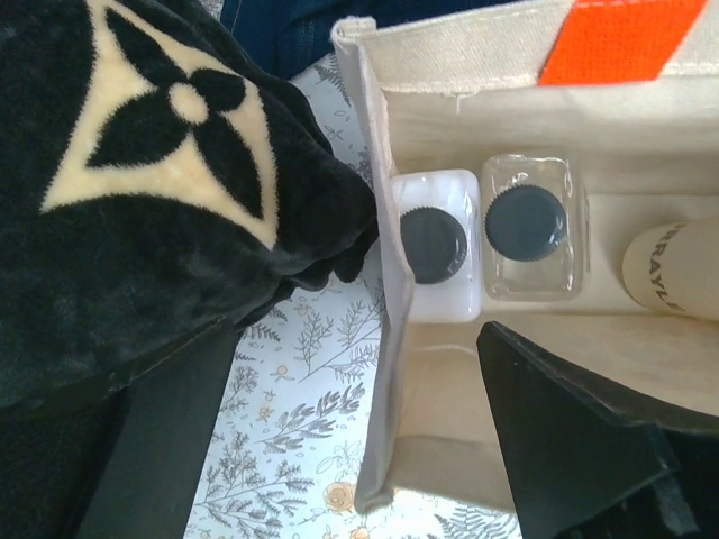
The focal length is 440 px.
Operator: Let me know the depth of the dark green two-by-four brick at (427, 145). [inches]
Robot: This image doesn't seem to have a dark green two-by-four brick in it.
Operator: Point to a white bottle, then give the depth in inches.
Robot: (433, 241), 7.7 inches
